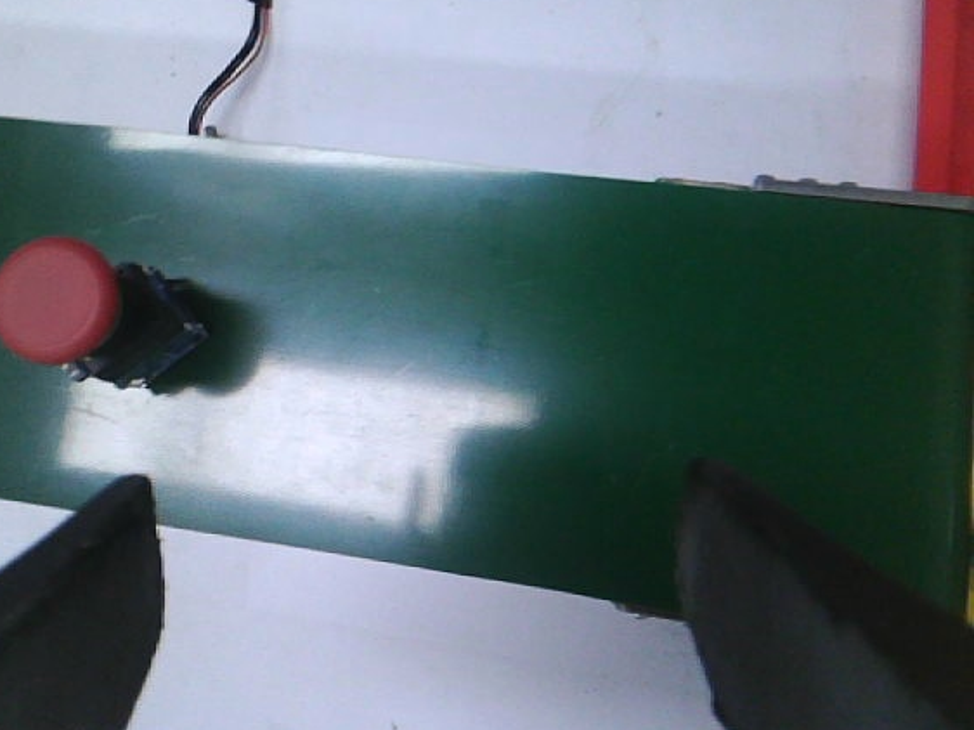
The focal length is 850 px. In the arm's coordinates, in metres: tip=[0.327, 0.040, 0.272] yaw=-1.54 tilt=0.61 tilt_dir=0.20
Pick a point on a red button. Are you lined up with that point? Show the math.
Red button: pixel (56, 304)
Spot straight below the gripper: (498, 518)
Error right in the picture ≈ -0.114 m
Error up in the picture ≈ 0.061 m
Picture right, in the arm's axes = (cos(yaw), sin(yaw)) = (cos(-1.54), sin(-1.54)) = (0.031, -1.000)
Picture up, in the arm's axes = (-sin(yaw), cos(yaw)) = (1.000, 0.031)
Move = error right × picture right + error up × picture up = -0.114 × (0.031, -1.000) + 0.061 × (1.000, 0.031) = (0.057, 0.116) m
Goal = tip + move = (0.327, 0.040) + (0.057, 0.116) = (0.384, 0.156) m
Length of the move = √(0.057² + 0.116²) = 0.129 m
Lined up (within 0.02 m)? 0.129 ≥ 0.02, so no
